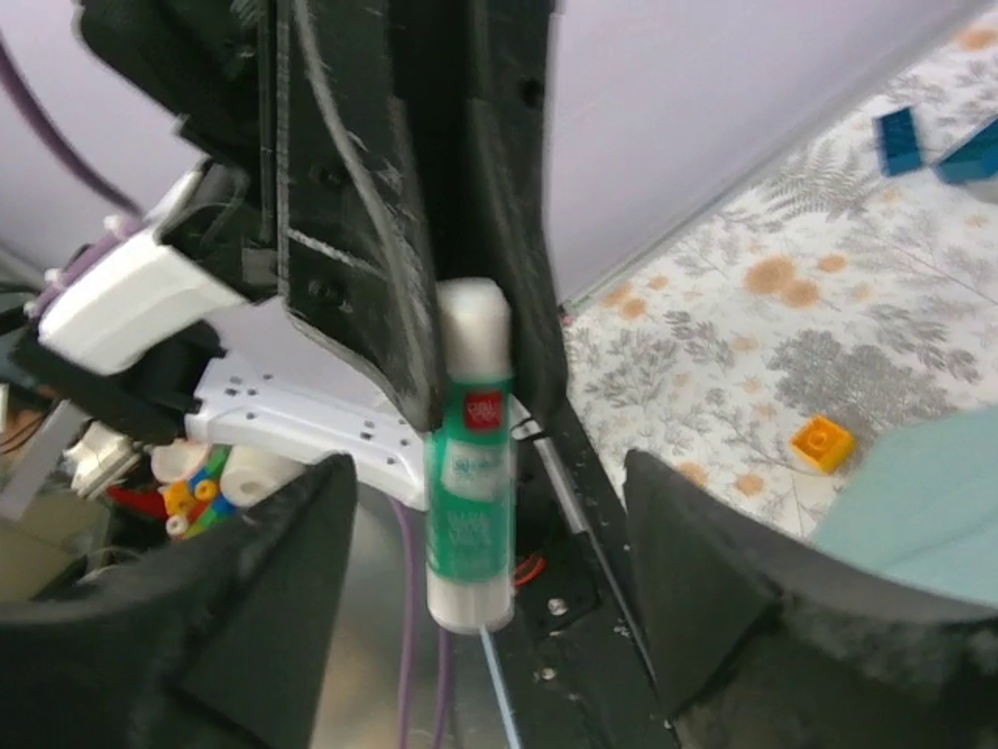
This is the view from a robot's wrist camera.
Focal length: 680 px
Centering the tool tip on the glue stick calls for a sideways translation of 0.4cm left.
The glue stick sits 14.0cm from the camera.
